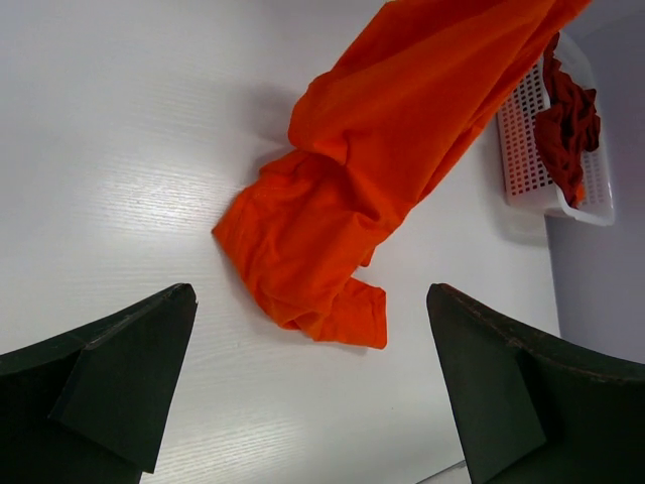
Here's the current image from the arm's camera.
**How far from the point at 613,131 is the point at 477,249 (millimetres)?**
426 mm

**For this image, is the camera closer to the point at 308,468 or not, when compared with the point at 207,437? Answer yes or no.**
No

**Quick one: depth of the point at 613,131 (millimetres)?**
769 mm

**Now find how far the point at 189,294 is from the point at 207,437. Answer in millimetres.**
242 mm

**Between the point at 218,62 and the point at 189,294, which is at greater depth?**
The point at 218,62

